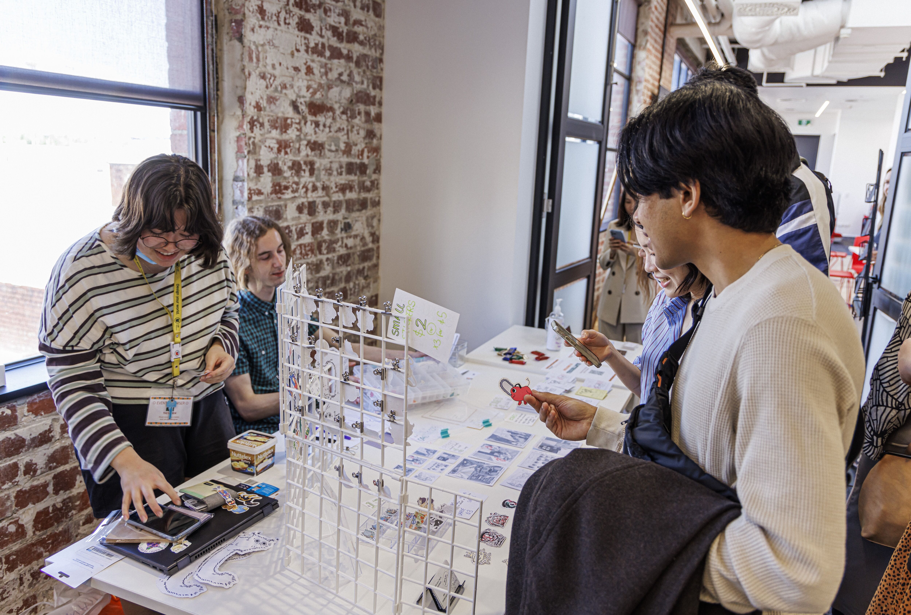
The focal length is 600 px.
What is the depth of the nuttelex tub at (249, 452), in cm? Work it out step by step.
Edge pixels: (227, 443), (276, 442)
Real size ≈ 13.4 cm
Apparent size = sqrt((276 - 227)^2 + (443 - 442)^2) = 49 px
Depth = focal length * real size / apparent size = 600 * 13.4 / 49 = 164.1 cm
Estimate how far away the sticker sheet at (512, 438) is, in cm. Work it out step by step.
Edge pixels: (486, 438), (532, 436)
Real size ≈ 15.5 cm
Apparent size = sqrt((532 - 486)^2 + (438 - 436)^2) = 46 px
Depth = focal length * real size / apparent size = 600 * 15.5 / 46 = 202.2 cm
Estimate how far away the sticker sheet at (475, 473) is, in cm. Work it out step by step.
Edge pixels: (446, 474), (504, 469)
Real size ≈ 17.0 cm
Apparent size = sqrt((504 - 446)^2 + (474 - 469)^2) = 58 px
Depth = focal length * real size / apparent size = 600 * 17.0 / 58 = 175.9 cm
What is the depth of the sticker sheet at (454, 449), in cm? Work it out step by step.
Edge pixels: (441, 447), (471, 445)
Real size ≈ 9.6 cm
Apparent size = sqrt((471 - 441)^2 + (447 - 445)^2) = 30 px
Depth = focal length * real size / apparent size = 600 * 9.6 / 30 = 192.0 cm
